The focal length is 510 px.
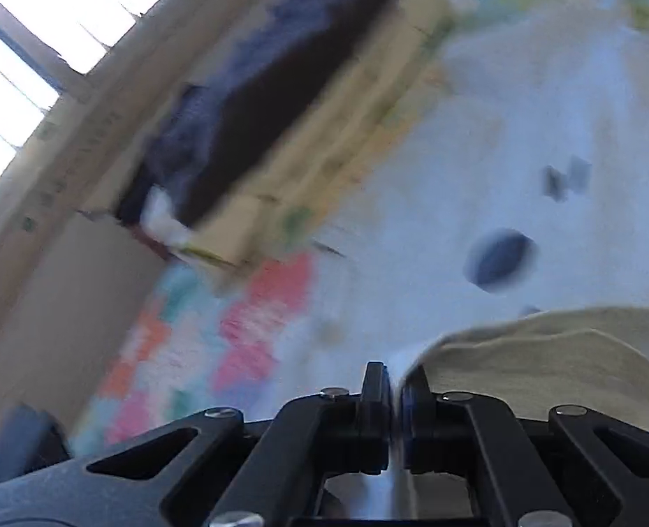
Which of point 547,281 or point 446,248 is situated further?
point 446,248

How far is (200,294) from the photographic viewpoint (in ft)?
2.262

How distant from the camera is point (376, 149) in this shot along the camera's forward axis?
22.18 inches

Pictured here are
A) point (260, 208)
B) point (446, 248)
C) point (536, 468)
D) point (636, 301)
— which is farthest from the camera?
point (260, 208)

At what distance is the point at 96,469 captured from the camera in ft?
0.235

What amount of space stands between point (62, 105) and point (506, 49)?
3.228 ft

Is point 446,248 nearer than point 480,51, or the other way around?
point 446,248

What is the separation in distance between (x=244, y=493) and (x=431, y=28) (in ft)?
2.168

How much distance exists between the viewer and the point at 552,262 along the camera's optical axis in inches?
11.36

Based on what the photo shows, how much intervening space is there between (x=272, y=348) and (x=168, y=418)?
187 millimetres

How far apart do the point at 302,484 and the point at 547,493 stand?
34 millimetres

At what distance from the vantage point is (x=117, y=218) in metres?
1.066

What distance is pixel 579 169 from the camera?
12.21 inches

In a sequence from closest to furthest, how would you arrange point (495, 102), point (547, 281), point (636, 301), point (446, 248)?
point (636, 301) → point (547, 281) → point (446, 248) → point (495, 102)

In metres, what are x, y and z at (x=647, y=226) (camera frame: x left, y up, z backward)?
(-0.178, 0.020, -0.248)

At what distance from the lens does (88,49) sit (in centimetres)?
117.4

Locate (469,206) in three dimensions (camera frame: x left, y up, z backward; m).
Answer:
(-0.107, 0.043, -0.376)

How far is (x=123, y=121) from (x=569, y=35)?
3.225 feet

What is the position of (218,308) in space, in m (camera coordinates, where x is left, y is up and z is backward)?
(0.128, -0.053, -0.615)

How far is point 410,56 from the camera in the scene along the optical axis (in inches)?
23.96

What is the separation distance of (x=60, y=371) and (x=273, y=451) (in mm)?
1199

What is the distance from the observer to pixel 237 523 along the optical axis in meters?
0.058

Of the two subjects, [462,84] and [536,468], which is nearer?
[536,468]
